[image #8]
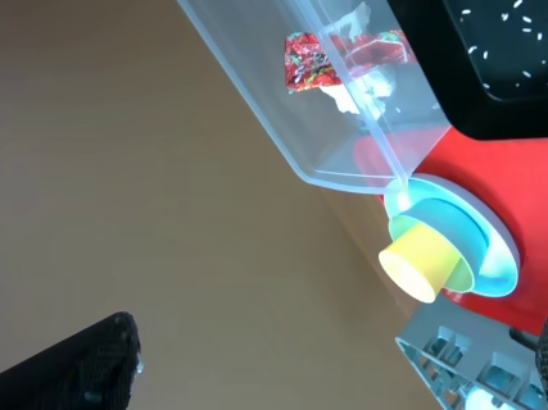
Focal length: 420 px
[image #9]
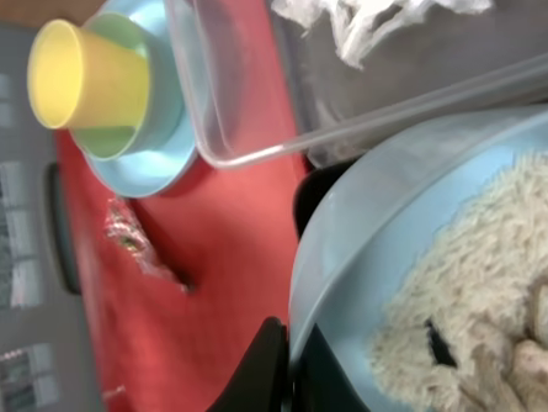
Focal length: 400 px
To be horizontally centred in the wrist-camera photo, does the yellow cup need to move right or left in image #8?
left
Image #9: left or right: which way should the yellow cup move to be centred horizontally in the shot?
right
